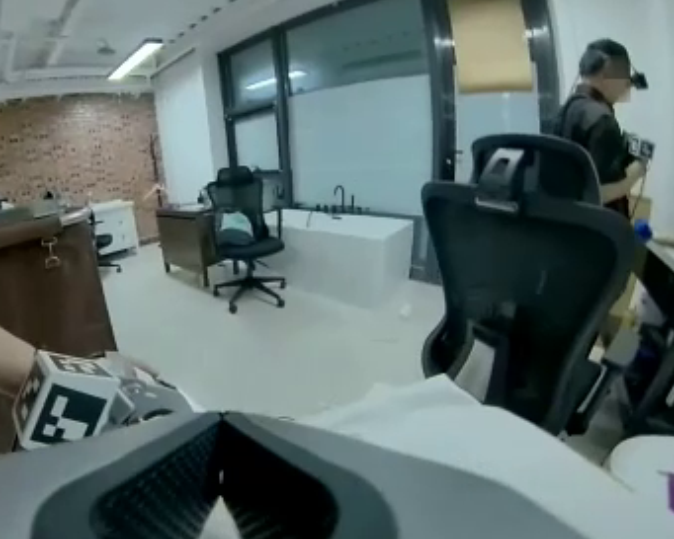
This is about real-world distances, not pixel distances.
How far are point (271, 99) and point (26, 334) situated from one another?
3.434m

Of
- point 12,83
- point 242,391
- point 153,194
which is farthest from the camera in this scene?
point 153,194

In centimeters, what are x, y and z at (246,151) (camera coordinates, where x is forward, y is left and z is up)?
(354.5, 108.2, 153.1)

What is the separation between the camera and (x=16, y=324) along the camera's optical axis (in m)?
0.347

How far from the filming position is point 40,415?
130 mm

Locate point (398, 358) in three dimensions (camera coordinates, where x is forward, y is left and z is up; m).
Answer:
(1.838, -0.380, -0.524)

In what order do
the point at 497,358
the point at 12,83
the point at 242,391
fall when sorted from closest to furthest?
1. the point at 497,358
2. the point at 242,391
3. the point at 12,83

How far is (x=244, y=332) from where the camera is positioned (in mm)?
1962

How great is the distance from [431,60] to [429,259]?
1.678 meters

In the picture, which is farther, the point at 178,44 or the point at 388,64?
the point at 178,44

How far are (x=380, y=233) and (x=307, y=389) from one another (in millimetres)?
1272

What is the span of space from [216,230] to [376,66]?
2.057 meters

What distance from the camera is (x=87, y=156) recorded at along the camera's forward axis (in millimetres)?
2949

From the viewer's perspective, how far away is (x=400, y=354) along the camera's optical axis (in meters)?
1.881

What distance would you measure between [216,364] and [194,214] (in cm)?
141.4

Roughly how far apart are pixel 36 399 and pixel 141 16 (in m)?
3.736

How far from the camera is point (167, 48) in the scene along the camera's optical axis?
3019mm

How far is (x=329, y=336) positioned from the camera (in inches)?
79.00

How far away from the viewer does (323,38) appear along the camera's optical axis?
2.623m

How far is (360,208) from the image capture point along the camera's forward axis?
3.042m

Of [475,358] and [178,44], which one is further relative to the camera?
[178,44]

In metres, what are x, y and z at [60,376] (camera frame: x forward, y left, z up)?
(0.146, 0.192, -0.082)

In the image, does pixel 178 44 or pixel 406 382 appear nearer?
pixel 406 382
